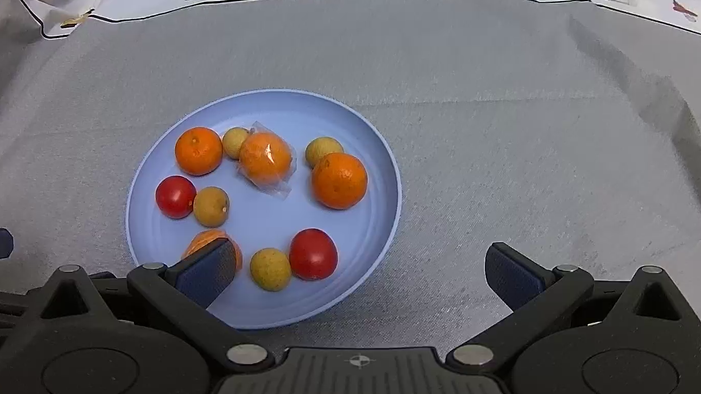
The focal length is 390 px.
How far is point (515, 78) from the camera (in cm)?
36.5
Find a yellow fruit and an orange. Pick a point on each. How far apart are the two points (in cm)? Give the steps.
Yellow fruit: pixel (323, 145), depth ≈ 28.0 cm
Orange: pixel (340, 176), depth ≈ 25.1 cm
Difference across the image ≈ 2.5 cm
Depth difference = 28.0 - 25.1 = 2.9 cm
Distance = sqrt(difference across the image^2 + depth difference^2) = sqrt(2.5^2 + 2.9^2) = 3.8 cm
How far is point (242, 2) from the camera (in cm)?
45.1
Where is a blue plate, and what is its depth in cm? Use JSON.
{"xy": [260, 220], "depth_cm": 26.3}
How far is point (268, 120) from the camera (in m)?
0.32
